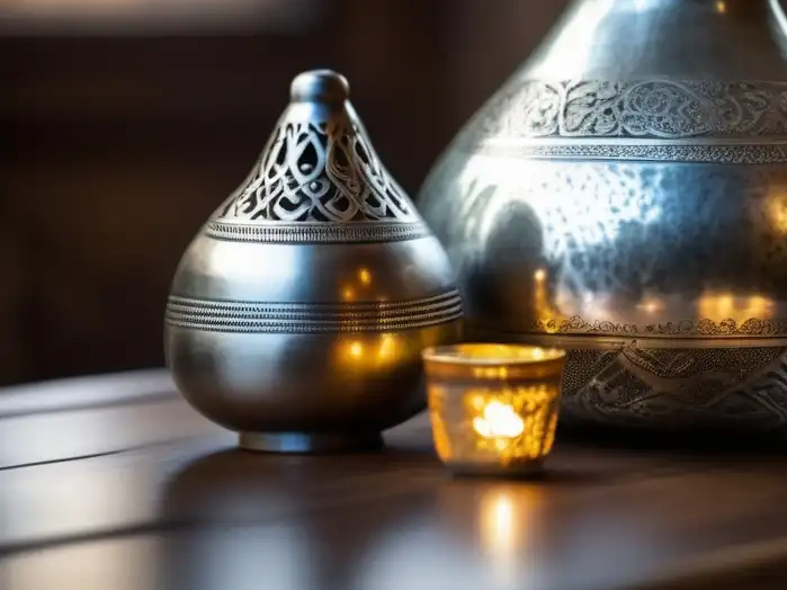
The estimated width of the small glass candle holder is 0.06 meters.
The small silver gourd measures 0.12 meters across.
The silver filigree lid measures 0.08 meters across.
In the real scene, the silver filigree lid at (x=319, y=179) and the small silver gourd at (x=310, y=292) are separated by 0.06 meters, point to point.
